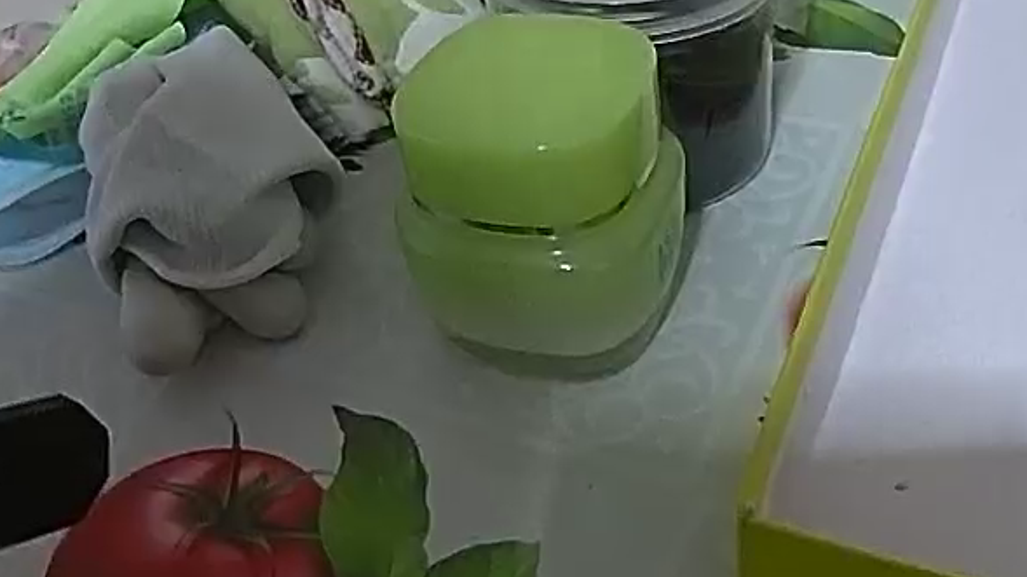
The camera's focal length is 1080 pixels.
Because of the green cloth at pixel <129, 18>, which side of the frame is the risky lane, left or right?
=> left
Suppose two grippers wait at opposite side edges of the image. Which one, left or right, has the shorter reach to the green cloth at pixel <129, 18>?
=> left
